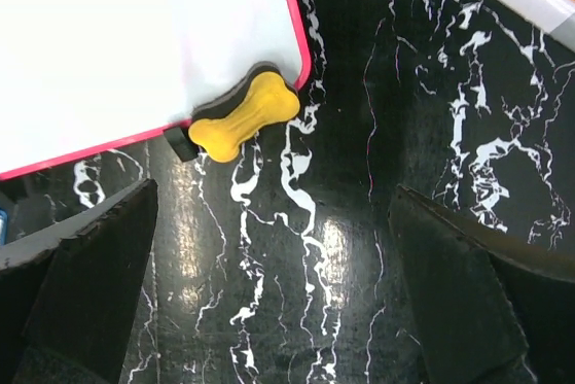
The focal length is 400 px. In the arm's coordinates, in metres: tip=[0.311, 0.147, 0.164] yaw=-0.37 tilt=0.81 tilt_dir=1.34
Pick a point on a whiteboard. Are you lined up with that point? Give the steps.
Whiteboard: at (122, 29)
Where the gripper would land if lowered straight down: (301, 152)
Error right in the picture ≈ -0.102 m
Error up in the picture ≈ 0.081 m
Picture right, in the arm's axes = (cos(yaw), sin(yaw)) = (cos(-0.37), sin(-0.37)) = (0.932, -0.362)
Picture up, in the arm's axes = (-sin(yaw), cos(yaw)) = (0.362, 0.932)
Move = error right × picture right + error up × picture up = -0.102 × (0.932, -0.362) + 0.081 × (0.362, 0.932) = (-0.066, 0.112) m
Target = tip + move = (0.311, 0.147) + (-0.066, 0.112) = (0.245, 0.259) m
Distance to move = √((-0.066)² + 0.112²) = 0.130 m
Lined up (within 0.02 m)? 0.130 ≥ 0.02, so no
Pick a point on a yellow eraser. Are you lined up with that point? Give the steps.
Yellow eraser: at (268, 101)
Where the gripper would land if lowered straight down: (301, 152)
Error right in the picture ≈ -0.016 m
Error up in the picture ≈ 0.037 m
Picture right, in the arm's axes = (cos(yaw), sin(yaw)) = (cos(-0.37), sin(-0.37)) = (0.932, -0.362)
Picture up, in the arm's axes = (-sin(yaw), cos(yaw)) = (0.362, 0.932)
Move = error right × picture right + error up × picture up = -0.016 × (0.932, -0.362) + 0.037 × (0.362, 0.932) = (-0.002, 0.040) m
Target = tip + move = (0.311, 0.147) + (-0.002, 0.040) = (0.309, 0.187) m
Distance to move = √((-0.002)² + 0.040²) = 0.040 m
Lined up (within 0.02 m)? 0.040 ≥ 0.02, so no
